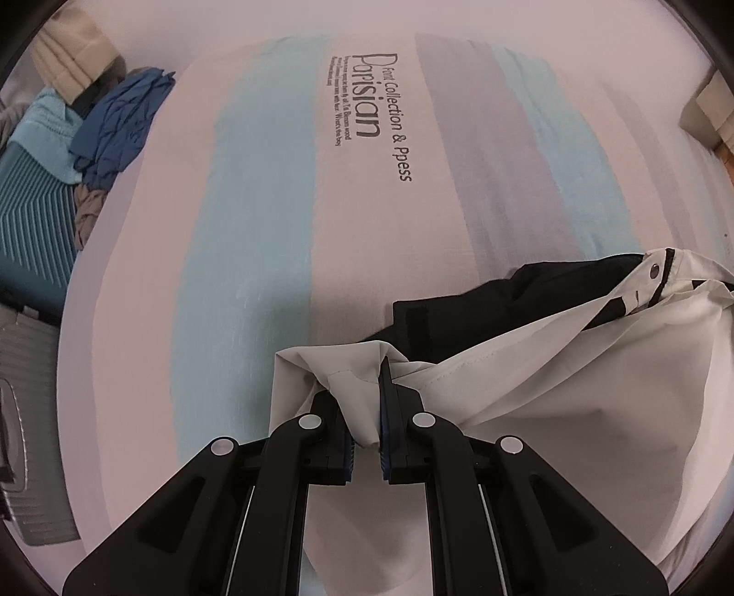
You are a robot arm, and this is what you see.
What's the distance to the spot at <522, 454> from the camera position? 2.2 in.
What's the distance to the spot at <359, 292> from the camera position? 8.3 in.
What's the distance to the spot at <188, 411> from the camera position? 7.2 in.
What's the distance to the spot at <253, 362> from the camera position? 7.7 in.
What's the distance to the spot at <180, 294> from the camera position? 8.5 in.
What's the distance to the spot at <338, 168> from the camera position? 9.8 in.
